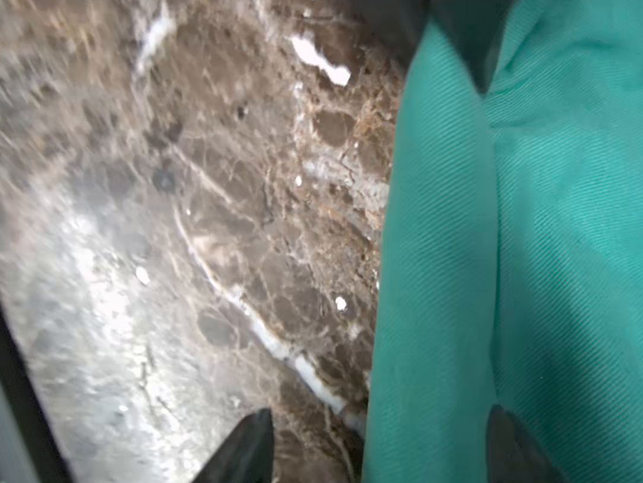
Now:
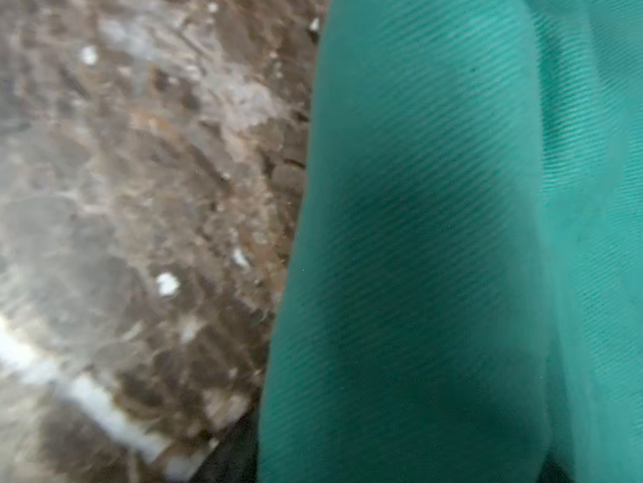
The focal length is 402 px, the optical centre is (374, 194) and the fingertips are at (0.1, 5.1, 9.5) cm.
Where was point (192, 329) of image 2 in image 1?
[355, 331]
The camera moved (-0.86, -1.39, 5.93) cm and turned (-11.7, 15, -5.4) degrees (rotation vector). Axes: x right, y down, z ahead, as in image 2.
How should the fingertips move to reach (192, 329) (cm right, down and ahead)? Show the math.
In image 1: (355, 331)
Lens distortion: small
Corrected for the turn = (355, 331) rotated by (11.7, -15, 5.4) degrees = (240, 241)
Shift in y = 241 − 329 = -88 px
Pixels from centre = 241 − 194 = 47 px
Depth = (focal length × move down − pixels from centre × move ahead) ÷ shift = (402 × (-1.39) − 47 × 5.93) ÷ (-88) = (-558.78 − 278.71) ÷ (-88) = -837.49 ÷ (-88) = 9.5 cm
Right of the camera ≈ -4.3 cm
Down from the camera ≈ 3.0 cm
Offset = (right, down, depth) − fingertips = (-4.3, 3.0, 9.5) − (0.1, 5.1, 9.5) = (-4.4, -2.1, 0.0) cm
Would the fingertips close on that exact spot? no
